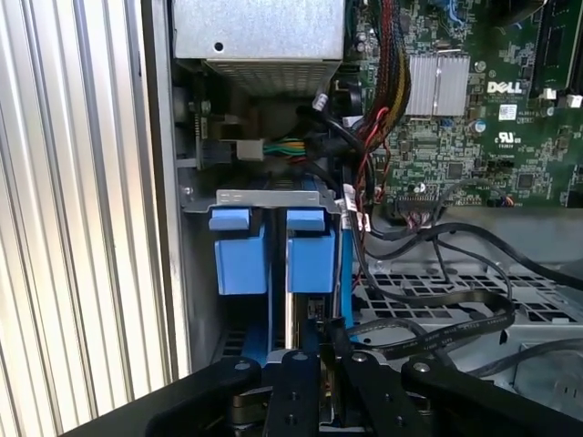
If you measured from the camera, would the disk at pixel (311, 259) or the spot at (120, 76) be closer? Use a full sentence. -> Of the disk at pixel (311, 259) and the spot at (120, 76), nearest the camera position is the disk at pixel (311, 259).
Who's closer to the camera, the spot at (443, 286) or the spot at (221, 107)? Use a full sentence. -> Of the spot at (443, 286) and the spot at (221, 107), the camera is closer to the spot at (221, 107).
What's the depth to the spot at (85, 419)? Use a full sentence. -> From the lens, the spot at (85, 419) is about 35.9cm away.
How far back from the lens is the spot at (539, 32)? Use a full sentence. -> From the lens, the spot at (539, 32) is about 26.1cm away.
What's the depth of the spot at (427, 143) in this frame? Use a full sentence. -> The distance from the camera to the spot at (427, 143) is 28.0cm.
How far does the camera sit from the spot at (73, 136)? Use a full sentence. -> Relative to the camera, the spot at (73, 136) sits at a depth of 29.8cm.
